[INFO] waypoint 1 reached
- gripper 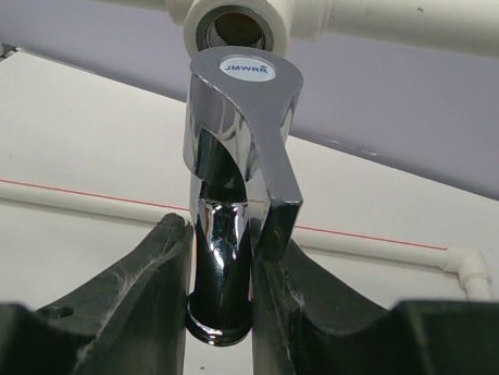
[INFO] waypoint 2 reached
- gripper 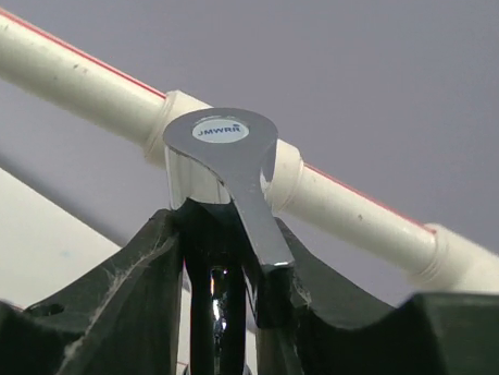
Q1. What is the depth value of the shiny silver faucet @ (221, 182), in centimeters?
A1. About 11.8 centimetres.

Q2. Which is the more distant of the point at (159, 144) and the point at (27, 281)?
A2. The point at (27, 281).

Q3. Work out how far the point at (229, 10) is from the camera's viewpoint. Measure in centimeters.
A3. About 55.5 centimetres.

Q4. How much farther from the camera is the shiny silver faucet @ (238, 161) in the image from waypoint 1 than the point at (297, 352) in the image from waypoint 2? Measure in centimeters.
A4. 3.8 centimetres.

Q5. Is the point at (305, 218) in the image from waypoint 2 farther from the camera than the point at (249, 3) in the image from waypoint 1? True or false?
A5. True.

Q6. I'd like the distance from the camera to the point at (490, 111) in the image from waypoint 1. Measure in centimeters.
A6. About 62.5 centimetres.

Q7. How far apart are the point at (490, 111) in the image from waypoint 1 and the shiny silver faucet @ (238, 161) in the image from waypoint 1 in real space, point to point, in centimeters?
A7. About 61.2 centimetres.

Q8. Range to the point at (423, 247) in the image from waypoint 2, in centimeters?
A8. About 22.6 centimetres.

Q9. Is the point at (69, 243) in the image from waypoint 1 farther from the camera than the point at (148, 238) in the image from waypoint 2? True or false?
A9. True.

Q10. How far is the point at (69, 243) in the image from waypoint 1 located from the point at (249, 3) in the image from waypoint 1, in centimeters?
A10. About 45.4 centimetres.

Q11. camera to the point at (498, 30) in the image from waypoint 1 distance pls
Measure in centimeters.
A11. About 18.6 centimetres.

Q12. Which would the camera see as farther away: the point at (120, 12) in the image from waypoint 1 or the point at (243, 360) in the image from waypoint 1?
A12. The point at (120, 12) in the image from waypoint 1.

